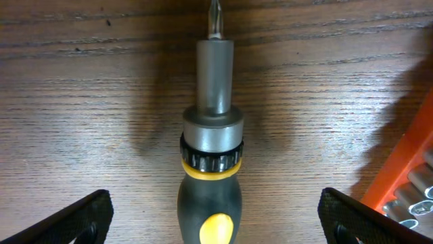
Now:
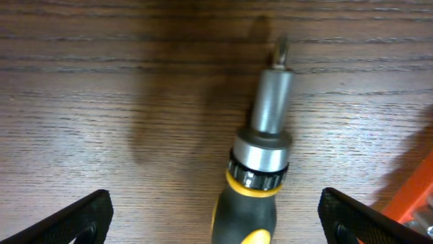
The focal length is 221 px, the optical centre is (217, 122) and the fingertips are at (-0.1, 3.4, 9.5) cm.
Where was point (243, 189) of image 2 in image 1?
[196, 173]
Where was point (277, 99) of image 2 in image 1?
[218, 74]
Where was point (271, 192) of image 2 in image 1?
[226, 173]
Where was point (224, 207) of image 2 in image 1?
[185, 194]
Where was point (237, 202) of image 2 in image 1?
[194, 188]
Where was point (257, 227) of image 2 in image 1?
[215, 211]
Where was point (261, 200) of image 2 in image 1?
[217, 182]
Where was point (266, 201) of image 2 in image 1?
[223, 183]
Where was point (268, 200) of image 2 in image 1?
[226, 182]
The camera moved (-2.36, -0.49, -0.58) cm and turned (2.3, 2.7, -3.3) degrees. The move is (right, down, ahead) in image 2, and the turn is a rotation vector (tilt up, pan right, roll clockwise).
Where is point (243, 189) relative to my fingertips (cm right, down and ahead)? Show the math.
In image 1: (196, 173)
Lens distortion: small
Corrected for the turn = (196, 173) rotated by (-2.3, -2.7, 3.3) degrees = (182, 181)
Disparity in x = 182 - 243 = -61 px
Pixels from centre = 182 - 217 = -35 px
Depth = (focal length * move right - pixels from centre * move ahead) / disparity = (221 * (-2.36) - (-35) * (-0.58)) / (-61) = (-521.56 - 20.3) / (-61) = -541.86 / (-61) = 8.9 cm
Right of the camera = (x - centre x) * depth / focal length = (243 - 217) * 8.9 / 221 = 1.0 cm
Down from the camera = (y - centre y) * depth / focal length = (189 - 122) * 8.9 / 221 = 2.7 cm
Offset = (right, down, depth) - fingertips = (1.0, 2.7, 8.9) - (-0.1, 3.4, 9.5) = (1.1, -0.7, -0.6) cm
Would closing now pinch that exact spot? yes
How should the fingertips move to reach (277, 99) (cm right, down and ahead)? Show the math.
In image 1: (218, 74)
Lens distortion: small
Corrected for the turn = (218, 74) rotated by (-2.3, -2.7, 3.3) degrees = (210, 83)
Disparity in x = 210 - 277 = -67 px
Pixels from centre = 210 - 217 = -7 px
Depth = (focal length * move right - pixels from centre * move ahead) / disparity = (221 * (-2.36) - (-7) * (-0.58)) / (-67) = (-521.56 - 4.06) / (-67) = -525.62 / (-67) = 7.8 cm
Right of the camera = (x - centre x) * depth / focal length = (277 - 217) * 7.8 / 221 = 2.1 cm
Down from the camera = (y - centre y) * depth / focal length = (99 - 122) * 7.8 / 221 = -0.8 cm
Offset = (right, down, depth) - fingertips = (2.1, -0.8, 7.8) - (-0.1, 3.4, 9.5) = (2.2, -4.2, -1.7) cm
Would closing now pinch that exact spot? no
